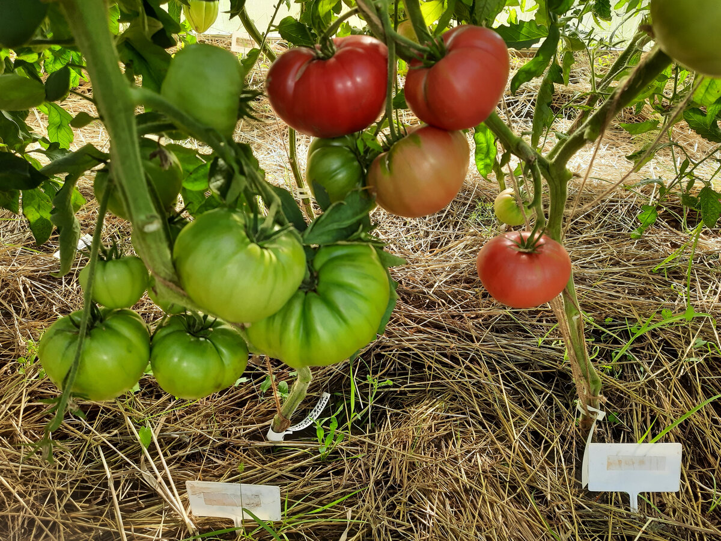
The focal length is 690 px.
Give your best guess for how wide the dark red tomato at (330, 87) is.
9.6 cm.

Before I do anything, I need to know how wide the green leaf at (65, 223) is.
4.6 cm.

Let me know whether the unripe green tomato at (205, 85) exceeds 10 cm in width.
No.

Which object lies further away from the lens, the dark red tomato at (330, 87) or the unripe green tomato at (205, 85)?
The dark red tomato.

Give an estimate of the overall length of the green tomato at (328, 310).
10.3 cm.

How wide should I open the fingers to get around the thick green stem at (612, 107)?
1.5 cm.

